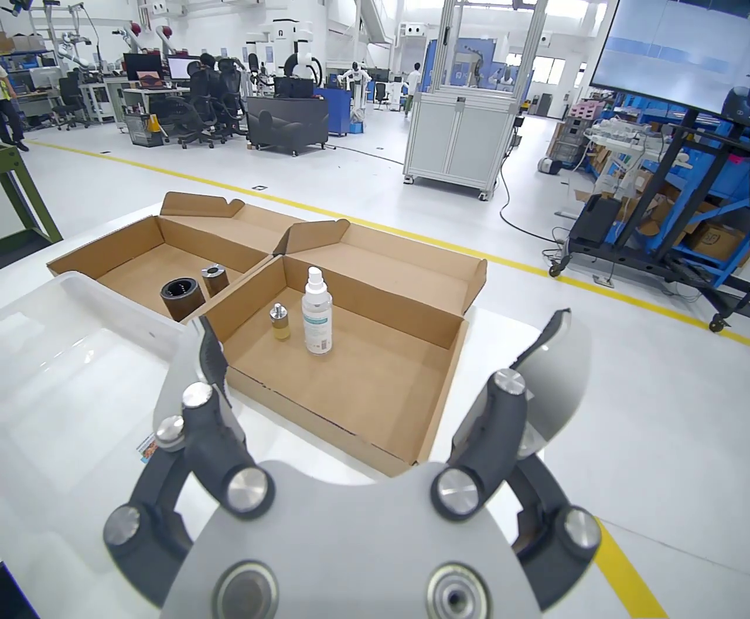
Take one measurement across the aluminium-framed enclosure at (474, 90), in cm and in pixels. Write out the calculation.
Actual size ≈ 73.5 cm
Endpoints: (431, 77), (520, 105)
Size in the image = √((520 − 431)² + (105 − 77)²) = 93 px
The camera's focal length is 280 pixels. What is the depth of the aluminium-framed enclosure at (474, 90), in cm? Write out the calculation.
Depth = focal length × actual size / size in the image = 280 × 73.5 / 93 = 221.3 cm
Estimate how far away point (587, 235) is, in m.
1.642
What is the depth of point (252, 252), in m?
0.505
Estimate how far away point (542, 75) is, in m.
4.426
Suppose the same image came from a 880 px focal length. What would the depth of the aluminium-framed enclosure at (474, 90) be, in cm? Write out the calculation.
Depth = focal length × actual size / size in the image = 880 × 73.5 / 93 = 695.5 cm
